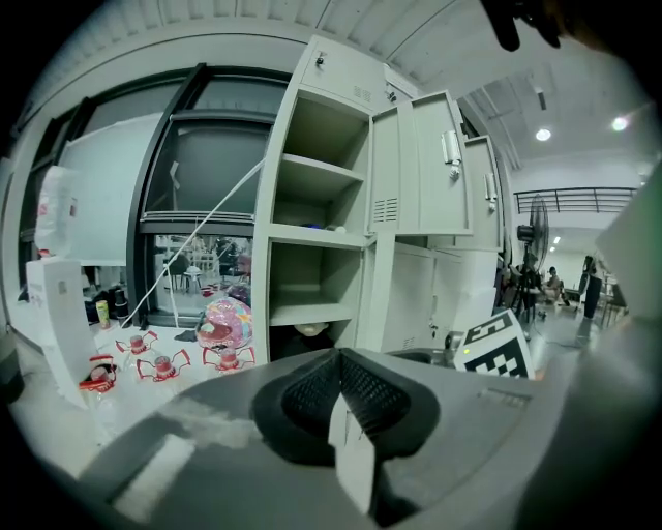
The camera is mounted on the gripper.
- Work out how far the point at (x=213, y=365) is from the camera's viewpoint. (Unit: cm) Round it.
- Approximately 45 centimetres.
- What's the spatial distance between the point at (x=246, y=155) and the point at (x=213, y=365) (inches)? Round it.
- Approximately 50 inches.
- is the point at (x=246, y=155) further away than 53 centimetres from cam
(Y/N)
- Y.
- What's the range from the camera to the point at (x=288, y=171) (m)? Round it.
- Approximately 0.42 metres.
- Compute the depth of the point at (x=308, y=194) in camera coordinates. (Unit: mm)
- Approximately 622 millimetres.
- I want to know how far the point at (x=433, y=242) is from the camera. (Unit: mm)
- Approximately 531 millimetres.
